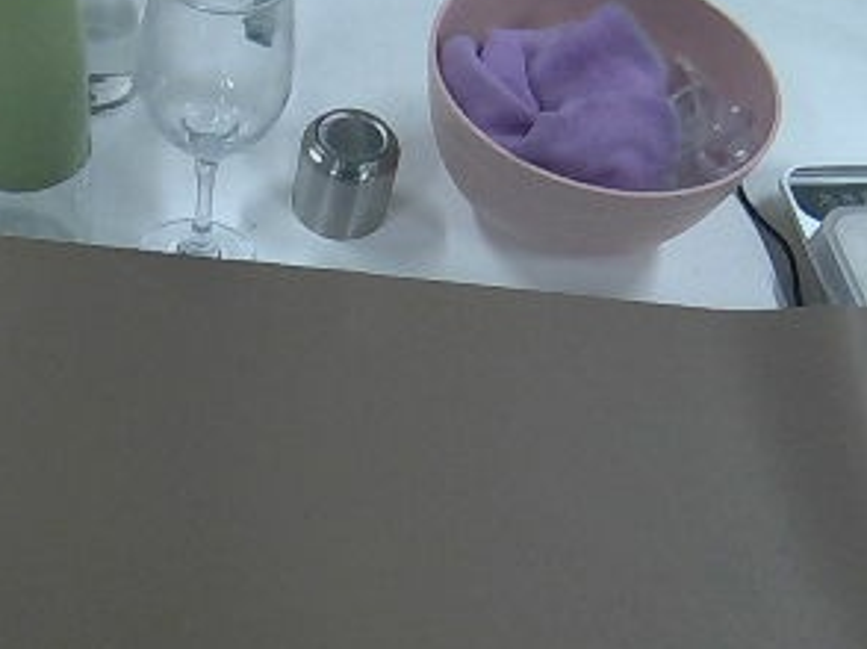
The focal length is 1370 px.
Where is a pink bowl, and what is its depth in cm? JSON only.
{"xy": [529, 205], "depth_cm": 71.7}
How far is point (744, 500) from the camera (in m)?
0.59
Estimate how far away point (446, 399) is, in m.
0.61
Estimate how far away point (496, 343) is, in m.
0.63
